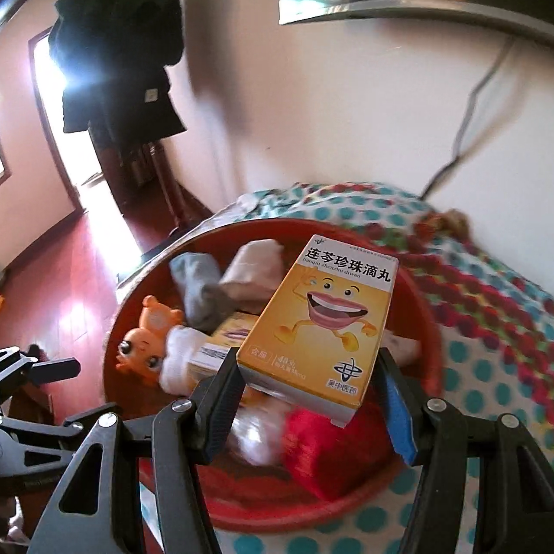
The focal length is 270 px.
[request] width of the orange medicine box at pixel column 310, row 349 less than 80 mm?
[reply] yes
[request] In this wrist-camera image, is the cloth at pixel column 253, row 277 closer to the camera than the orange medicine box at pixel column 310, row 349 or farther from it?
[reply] farther
